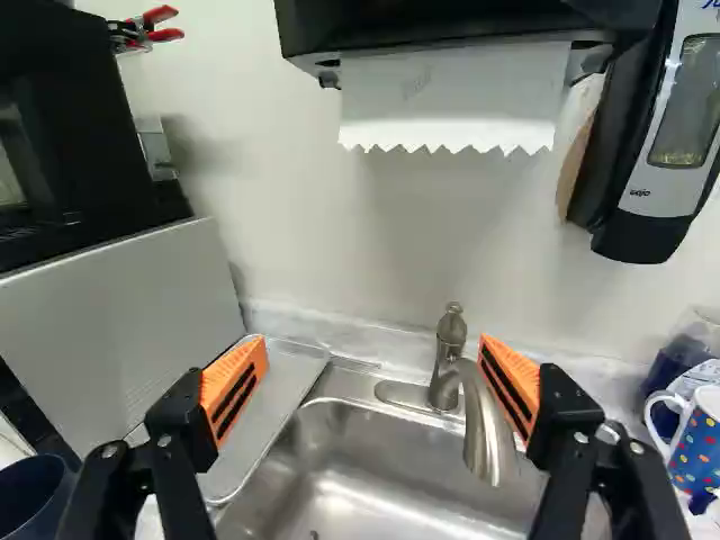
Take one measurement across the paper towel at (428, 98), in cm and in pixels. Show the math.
Physical span ≈ 19.7 cm
Endpoints: (342, 98), (560, 98)
Apparent span = 560 − 342 = 218 px
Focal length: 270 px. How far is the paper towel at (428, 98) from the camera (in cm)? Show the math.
Depth = focal length × physical span ÷ apparent span = 270 × 19.7 ÷ 218 = 24.4 cm
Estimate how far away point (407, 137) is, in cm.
26.6
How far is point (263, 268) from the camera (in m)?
0.647
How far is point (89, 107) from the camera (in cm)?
35.4
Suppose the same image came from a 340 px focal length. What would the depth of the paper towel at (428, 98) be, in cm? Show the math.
Depth = focal length × physical span ÷ apparent span = 340 × 19.7 ÷ 218 = 30.7 cm
